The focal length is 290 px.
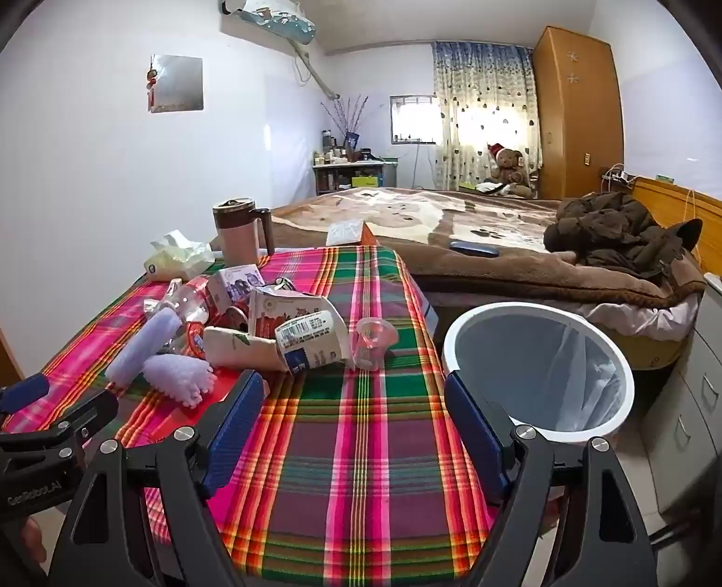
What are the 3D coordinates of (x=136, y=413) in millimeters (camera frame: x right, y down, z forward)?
(-221, 118, 200)

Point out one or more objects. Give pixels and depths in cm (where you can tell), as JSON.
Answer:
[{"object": "white lined bin", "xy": [512, 310], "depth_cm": 36.2}, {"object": "phone", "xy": [474, 249], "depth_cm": 77.0}, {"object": "bed", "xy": [451, 216], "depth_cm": 122.3}, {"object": "clear plastic cup", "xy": [374, 342]}, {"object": "barcoded paper cup", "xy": [311, 337], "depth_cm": 24.8}]

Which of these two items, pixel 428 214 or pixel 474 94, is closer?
pixel 428 214

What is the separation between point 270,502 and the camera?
0.145 meters

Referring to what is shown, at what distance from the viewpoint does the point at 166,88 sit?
98.8cm

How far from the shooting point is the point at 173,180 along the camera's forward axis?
124.2cm

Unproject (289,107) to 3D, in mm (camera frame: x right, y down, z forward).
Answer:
(-598, -1595, 2034)

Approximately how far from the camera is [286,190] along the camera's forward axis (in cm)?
225.6

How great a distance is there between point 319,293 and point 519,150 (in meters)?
2.644

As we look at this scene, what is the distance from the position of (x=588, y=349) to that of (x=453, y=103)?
2.716 meters

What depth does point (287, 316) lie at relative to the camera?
0.931 feet

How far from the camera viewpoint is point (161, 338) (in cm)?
25.1

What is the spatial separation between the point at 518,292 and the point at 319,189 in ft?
8.000

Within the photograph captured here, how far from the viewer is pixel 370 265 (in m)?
0.514

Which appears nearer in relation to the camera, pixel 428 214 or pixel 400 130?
pixel 428 214

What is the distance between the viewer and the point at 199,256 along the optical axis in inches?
20.44

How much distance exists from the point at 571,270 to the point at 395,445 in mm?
666

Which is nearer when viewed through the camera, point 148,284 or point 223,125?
point 148,284
